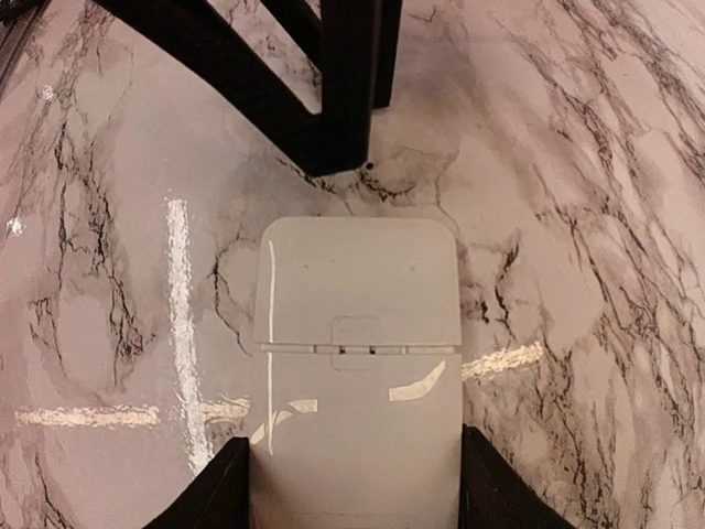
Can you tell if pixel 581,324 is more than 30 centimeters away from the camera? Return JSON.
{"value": false}

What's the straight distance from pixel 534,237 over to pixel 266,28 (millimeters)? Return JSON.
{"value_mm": 149}

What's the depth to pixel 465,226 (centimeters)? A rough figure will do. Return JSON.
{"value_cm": 12}

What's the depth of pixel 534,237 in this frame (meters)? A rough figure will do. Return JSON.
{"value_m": 0.12}

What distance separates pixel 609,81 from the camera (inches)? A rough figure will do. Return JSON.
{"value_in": 6}

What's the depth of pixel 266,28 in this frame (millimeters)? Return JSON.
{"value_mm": 155}

